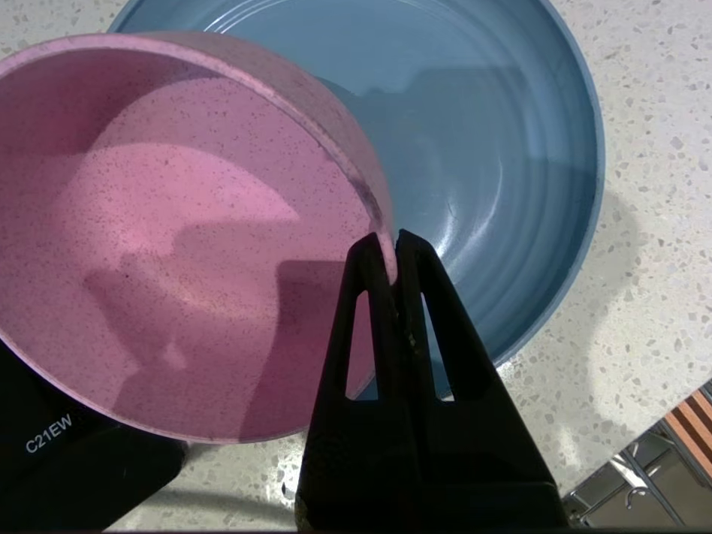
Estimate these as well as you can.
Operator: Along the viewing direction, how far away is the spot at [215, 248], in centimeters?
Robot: 17.9
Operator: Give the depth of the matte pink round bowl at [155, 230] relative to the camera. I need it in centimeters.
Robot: 17.5
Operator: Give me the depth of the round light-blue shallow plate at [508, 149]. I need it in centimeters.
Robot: 20.2
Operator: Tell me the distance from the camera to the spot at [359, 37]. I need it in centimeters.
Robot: 21.2
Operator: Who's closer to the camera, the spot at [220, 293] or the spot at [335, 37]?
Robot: spot at [220, 293]
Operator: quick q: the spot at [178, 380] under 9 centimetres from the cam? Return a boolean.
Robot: false
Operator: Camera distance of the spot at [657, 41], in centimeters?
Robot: 21.8
